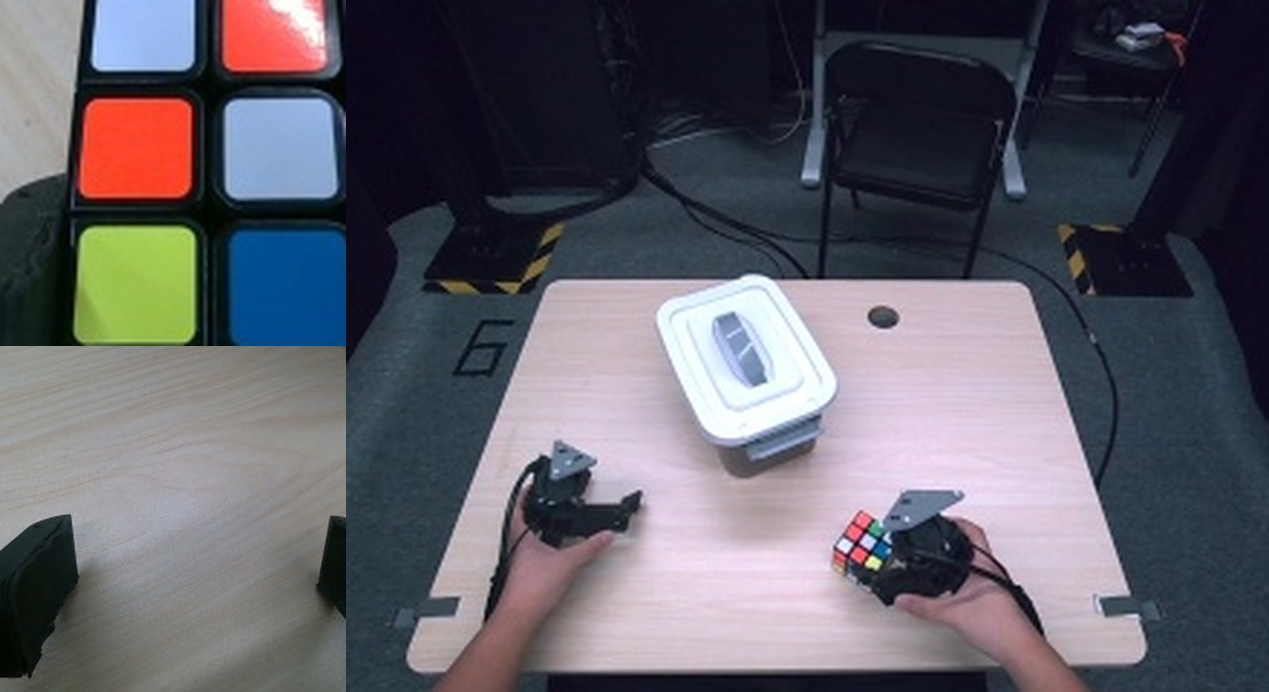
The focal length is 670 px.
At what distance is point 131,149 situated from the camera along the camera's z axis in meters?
0.084

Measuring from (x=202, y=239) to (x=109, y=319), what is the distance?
0.014m

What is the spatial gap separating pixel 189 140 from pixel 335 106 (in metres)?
0.019

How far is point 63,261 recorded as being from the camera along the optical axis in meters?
0.081

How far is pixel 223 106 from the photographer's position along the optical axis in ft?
0.278

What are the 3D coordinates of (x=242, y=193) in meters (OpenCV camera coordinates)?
(0.009, 0.002, 0.081)

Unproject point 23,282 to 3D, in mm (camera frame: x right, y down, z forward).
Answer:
(-16, 12, 71)

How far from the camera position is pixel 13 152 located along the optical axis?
153 mm

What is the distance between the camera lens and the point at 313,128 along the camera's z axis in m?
0.083

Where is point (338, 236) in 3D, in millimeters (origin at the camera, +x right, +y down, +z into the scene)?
(20, 7, 78)

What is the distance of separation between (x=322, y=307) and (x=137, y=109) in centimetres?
3.3

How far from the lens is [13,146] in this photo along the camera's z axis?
0.154 meters

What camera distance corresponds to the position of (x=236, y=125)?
0.275 ft

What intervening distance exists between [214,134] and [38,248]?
25 mm

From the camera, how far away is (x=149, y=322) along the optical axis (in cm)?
7.7

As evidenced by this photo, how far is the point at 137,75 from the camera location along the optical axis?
0.087 meters

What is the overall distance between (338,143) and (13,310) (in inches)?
1.67
